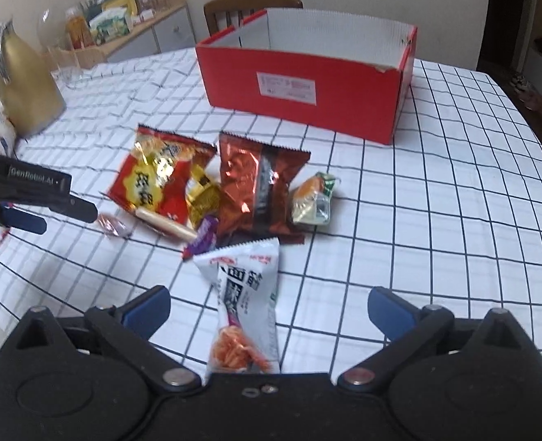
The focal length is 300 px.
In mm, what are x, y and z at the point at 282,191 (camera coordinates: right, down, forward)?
(10, -25, 266)

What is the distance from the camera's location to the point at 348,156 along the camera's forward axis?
0.348 m

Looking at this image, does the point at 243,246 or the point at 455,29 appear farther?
the point at 455,29

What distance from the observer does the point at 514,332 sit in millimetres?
63

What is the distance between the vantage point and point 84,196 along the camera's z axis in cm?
35.9

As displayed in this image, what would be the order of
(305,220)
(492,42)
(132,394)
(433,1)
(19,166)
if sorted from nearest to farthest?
(132,394), (19,166), (305,220), (433,1), (492,42)

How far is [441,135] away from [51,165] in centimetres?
62.0

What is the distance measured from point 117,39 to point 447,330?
1140 millimetres

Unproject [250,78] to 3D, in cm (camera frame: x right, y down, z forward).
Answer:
(-2.7, -18.7, 37.1)

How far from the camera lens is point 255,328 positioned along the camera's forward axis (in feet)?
0.692

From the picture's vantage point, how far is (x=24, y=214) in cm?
23.3

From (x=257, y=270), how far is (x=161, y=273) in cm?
10.5

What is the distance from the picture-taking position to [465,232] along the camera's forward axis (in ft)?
0.870

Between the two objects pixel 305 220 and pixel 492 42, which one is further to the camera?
pixel 492 42

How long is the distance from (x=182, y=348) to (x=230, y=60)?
0.342 meters

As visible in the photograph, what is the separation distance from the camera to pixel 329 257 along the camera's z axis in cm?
26.9

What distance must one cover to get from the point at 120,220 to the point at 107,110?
12.53 inches

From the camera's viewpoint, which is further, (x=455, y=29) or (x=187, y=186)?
(x=455, y=29)

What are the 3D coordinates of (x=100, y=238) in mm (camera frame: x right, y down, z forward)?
(-196, 21, 312)

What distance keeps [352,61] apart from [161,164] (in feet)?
0.749

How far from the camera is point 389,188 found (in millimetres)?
312

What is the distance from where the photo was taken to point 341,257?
10.56 inches

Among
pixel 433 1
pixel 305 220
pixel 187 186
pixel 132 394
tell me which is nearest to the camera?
pixel 132 394
